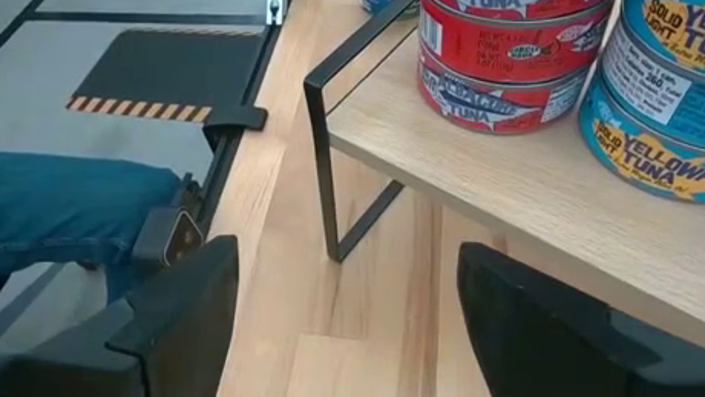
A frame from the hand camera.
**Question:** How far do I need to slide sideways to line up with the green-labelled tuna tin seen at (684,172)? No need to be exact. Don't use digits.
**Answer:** Fourteen centimetres right

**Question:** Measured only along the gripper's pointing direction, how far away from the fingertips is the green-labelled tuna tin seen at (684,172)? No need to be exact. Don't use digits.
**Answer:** Nine centimetres

